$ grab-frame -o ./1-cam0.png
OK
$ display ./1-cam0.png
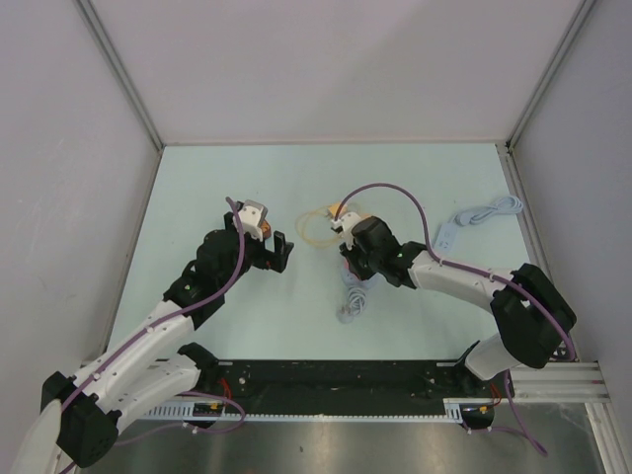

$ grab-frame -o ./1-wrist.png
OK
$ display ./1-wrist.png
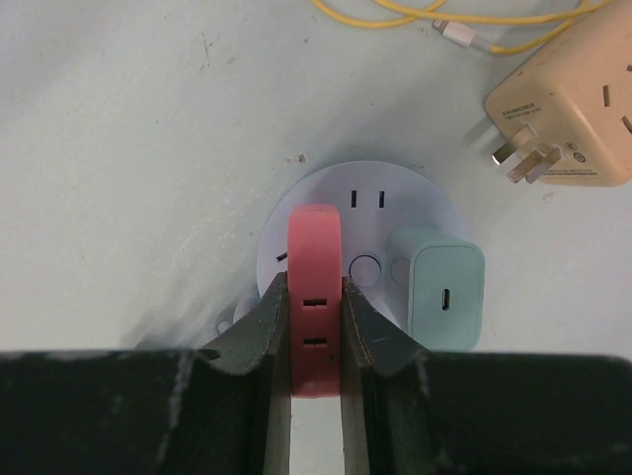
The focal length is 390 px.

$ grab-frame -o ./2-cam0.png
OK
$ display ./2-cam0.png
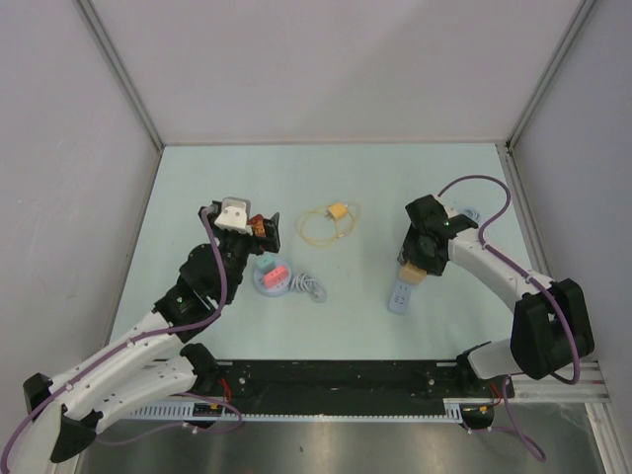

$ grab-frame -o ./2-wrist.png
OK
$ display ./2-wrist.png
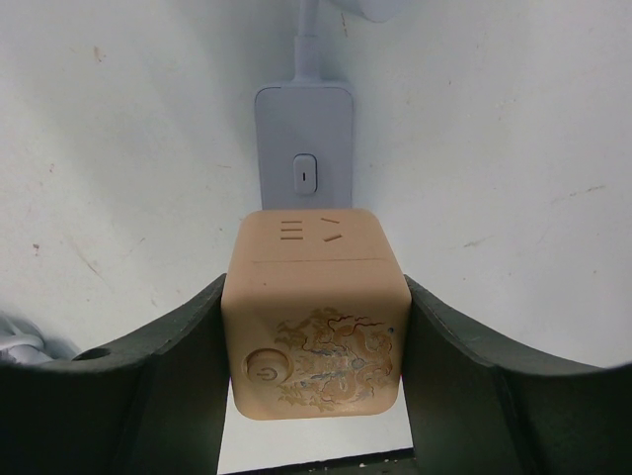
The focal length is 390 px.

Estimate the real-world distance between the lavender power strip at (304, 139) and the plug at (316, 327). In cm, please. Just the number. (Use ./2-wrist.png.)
11.0
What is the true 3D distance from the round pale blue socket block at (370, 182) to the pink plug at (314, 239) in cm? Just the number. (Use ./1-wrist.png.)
6.7
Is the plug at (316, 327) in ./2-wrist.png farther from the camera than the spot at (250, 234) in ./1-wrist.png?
nope
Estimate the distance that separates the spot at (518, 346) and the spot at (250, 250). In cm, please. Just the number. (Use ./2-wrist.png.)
8.2
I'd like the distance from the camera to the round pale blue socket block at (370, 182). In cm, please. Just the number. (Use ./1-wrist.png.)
17.4
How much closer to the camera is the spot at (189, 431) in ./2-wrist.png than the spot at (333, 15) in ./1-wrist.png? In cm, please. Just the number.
9.1
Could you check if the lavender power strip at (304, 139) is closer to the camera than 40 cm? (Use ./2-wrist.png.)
yep
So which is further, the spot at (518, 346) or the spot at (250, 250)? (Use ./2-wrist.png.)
spot at (250, 250)
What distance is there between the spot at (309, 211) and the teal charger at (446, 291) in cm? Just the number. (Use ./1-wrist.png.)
5.9
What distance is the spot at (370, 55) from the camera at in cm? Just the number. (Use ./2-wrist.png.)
17.4
